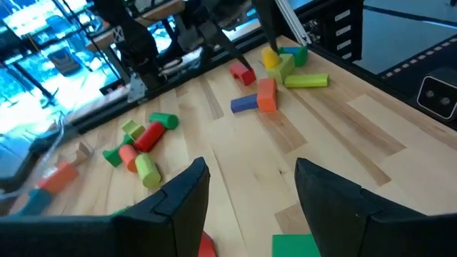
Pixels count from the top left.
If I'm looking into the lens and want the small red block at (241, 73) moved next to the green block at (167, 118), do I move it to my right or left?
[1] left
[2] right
2
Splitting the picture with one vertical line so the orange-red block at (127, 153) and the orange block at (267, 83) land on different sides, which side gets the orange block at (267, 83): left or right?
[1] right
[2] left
1
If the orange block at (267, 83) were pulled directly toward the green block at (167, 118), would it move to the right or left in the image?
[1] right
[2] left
2
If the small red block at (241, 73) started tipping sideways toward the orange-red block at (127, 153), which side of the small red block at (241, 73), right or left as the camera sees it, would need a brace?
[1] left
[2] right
1
